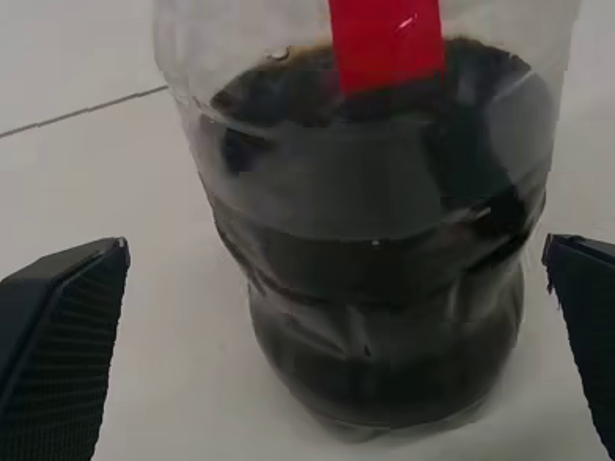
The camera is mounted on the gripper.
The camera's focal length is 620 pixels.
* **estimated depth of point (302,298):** 0.109m
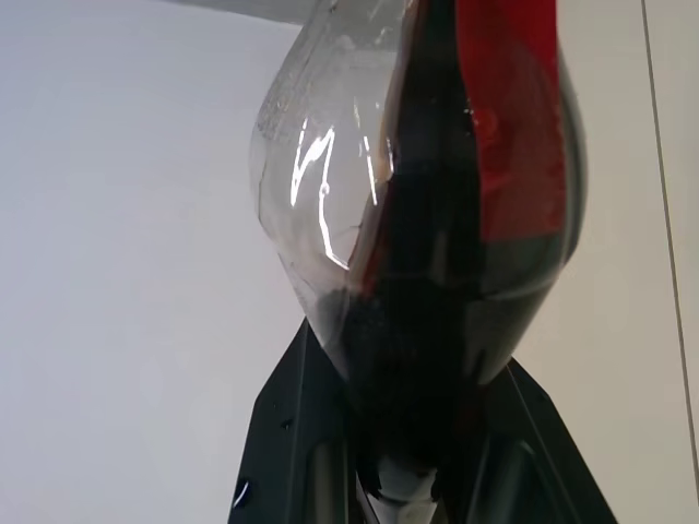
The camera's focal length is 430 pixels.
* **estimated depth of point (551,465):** 0.061m
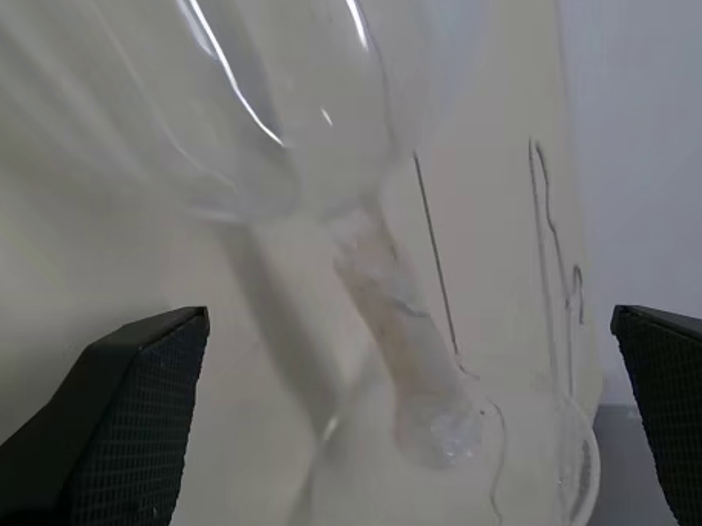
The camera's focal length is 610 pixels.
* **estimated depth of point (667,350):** 0.087m
